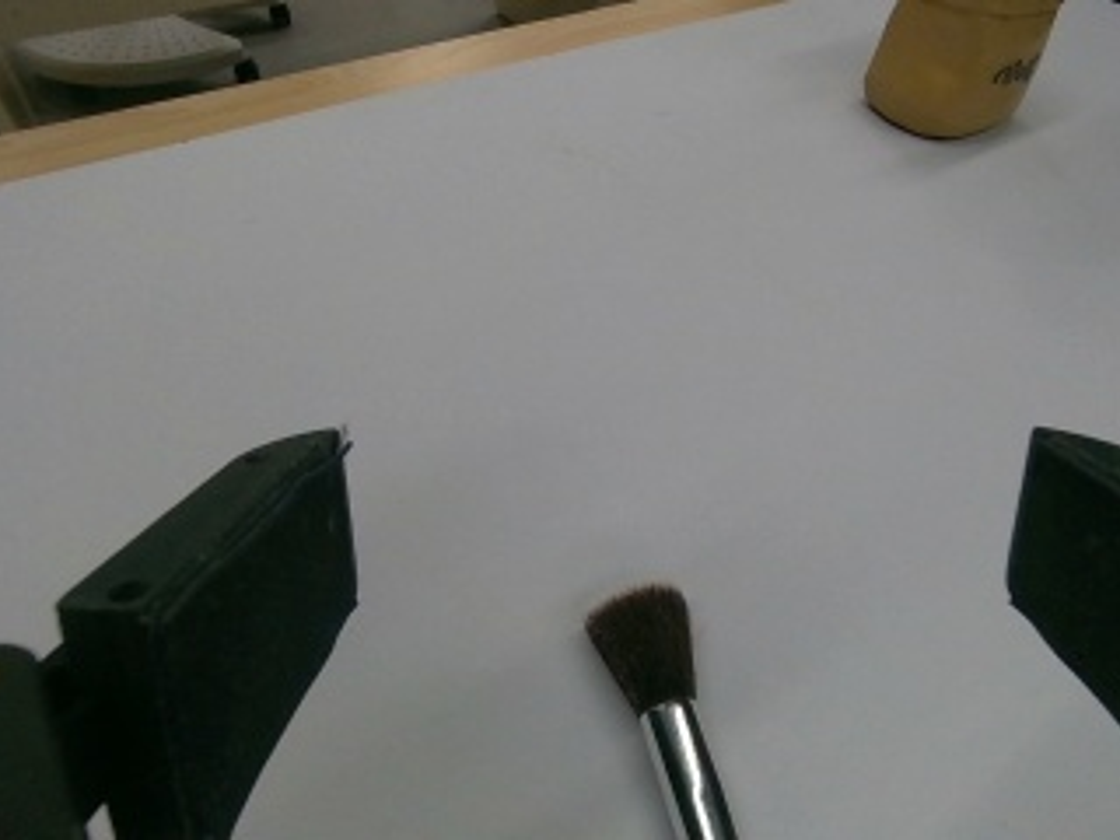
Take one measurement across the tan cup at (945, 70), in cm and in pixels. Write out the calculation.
Actual size: about 7.7 cm
Edges: (869, 70), (1034, 70)
Size in the image = 1034 - 869 = 165 px
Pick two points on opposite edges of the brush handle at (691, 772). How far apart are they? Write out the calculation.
Actual size: about 1.3 cm
Edges: (660, 783), (713, 765)
Size in the image = sqrt((713 - 660)^2 + (783 - 765)^2) = 56 px
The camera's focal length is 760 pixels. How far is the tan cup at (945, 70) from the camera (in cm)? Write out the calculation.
Distance from the camera = focal length * actual size / size in the image = 760 * 7.7 / 165 = 35.5 cm
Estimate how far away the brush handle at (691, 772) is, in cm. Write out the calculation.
Distance from the camera = focal length * actual size / size in the image = 760 * 1.3 / 56 = 17.6 cm
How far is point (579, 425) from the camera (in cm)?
24.7
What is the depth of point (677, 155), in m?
0.366
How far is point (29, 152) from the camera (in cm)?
38.4
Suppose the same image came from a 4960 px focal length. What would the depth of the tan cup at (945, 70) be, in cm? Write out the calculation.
Distance from the camera = focal length * actual size / size in the image = 4960 * 7.7 / 165 = 231.5 cm
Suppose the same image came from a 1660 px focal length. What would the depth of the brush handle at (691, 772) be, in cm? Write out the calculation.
Distance from the camera = focal length * actual size / size in the image = 1660 * 1.3 / 56 = 38.5 cm
